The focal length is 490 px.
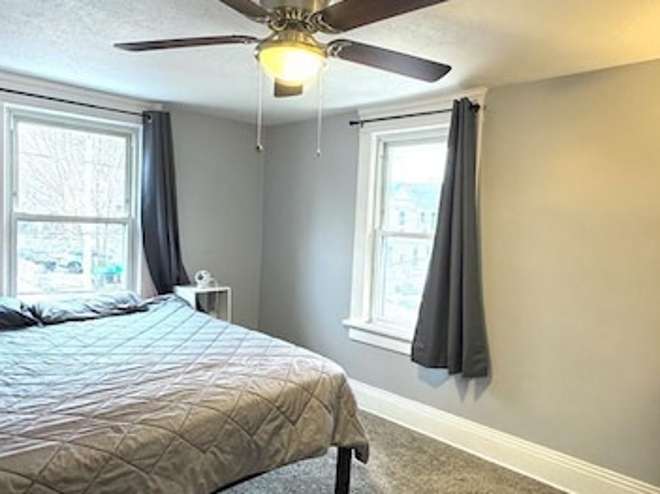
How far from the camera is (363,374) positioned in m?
3.70

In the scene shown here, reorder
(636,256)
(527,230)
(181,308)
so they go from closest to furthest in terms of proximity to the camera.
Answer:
(636,256) → (527,230) → (181,308)

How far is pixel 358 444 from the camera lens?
2.25 m

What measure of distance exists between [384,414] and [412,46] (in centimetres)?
247

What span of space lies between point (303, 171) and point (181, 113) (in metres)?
1.06

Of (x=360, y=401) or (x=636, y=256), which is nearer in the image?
(x=636, y=256)

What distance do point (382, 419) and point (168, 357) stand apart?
5.71ft

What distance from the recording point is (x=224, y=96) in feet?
11.4

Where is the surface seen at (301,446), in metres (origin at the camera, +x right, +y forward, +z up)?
(-0.11, 2.06, -0.85)

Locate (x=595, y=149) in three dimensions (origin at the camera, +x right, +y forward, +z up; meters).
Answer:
(1.39, 2.50, 0.50)

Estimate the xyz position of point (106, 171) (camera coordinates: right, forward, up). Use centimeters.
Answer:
(-164, 370, 55)

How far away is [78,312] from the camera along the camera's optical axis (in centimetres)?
311

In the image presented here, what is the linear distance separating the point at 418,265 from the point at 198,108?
2.10m

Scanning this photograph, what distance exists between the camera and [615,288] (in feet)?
7.96

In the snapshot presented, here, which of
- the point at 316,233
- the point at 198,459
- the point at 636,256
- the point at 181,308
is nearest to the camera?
the point at 198,459

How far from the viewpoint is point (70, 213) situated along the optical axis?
11.6 feet

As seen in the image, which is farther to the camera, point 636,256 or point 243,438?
point 636,256

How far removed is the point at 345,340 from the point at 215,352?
157 cm

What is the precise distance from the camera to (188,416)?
1763mm

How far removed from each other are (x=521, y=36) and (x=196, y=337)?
221 cm

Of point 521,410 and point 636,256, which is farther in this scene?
point 521,410

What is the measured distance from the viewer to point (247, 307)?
4.51m

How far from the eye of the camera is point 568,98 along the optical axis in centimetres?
258
